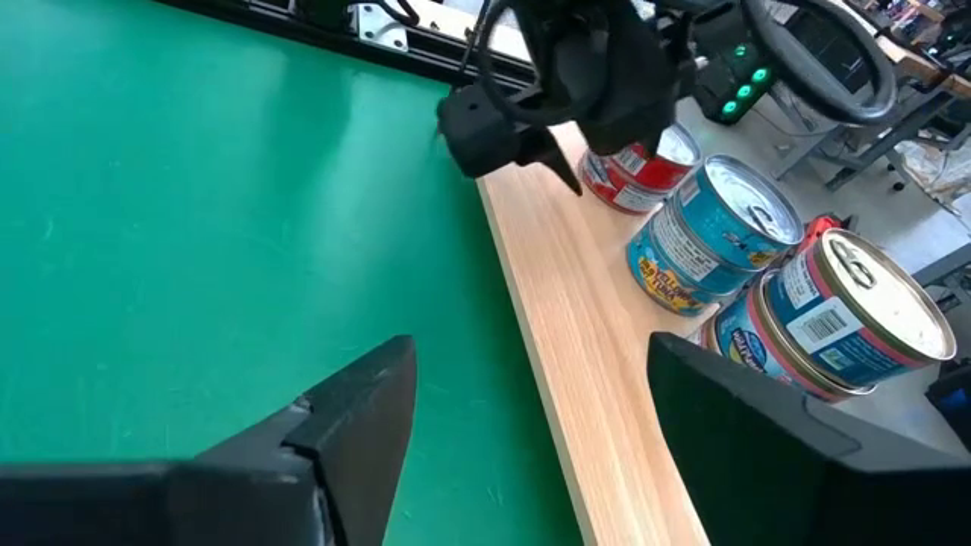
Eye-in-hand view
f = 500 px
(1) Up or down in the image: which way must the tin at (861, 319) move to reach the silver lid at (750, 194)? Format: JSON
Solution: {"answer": "up"}
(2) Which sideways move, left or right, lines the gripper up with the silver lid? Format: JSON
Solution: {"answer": "right"}
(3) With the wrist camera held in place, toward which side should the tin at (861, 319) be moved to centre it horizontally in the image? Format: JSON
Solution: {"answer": "left"}
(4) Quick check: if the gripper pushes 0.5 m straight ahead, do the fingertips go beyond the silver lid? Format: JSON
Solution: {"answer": true}
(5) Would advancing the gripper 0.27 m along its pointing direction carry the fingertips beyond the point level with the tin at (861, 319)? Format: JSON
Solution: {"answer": true}
